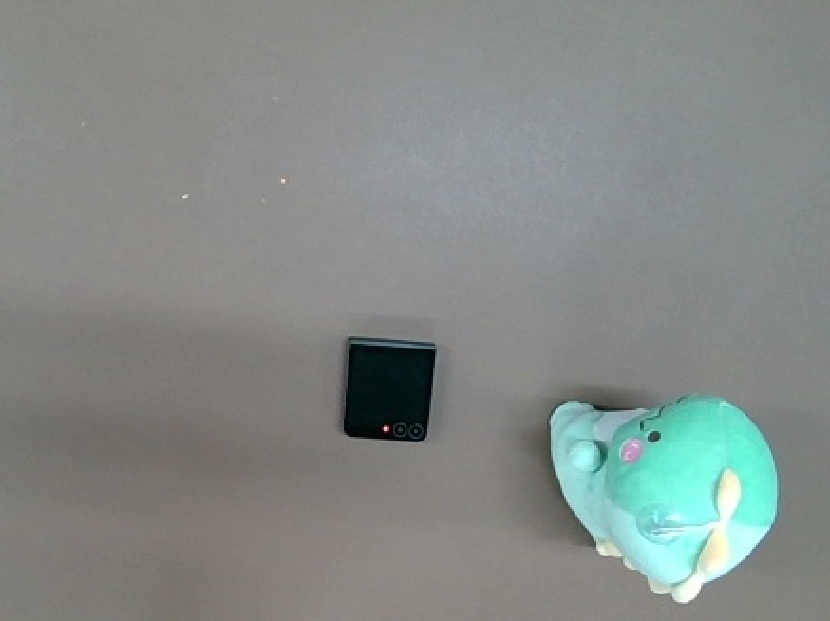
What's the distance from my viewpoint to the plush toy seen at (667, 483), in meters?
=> ~0.45 m.
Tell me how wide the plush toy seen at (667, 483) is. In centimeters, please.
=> ~15 cm.
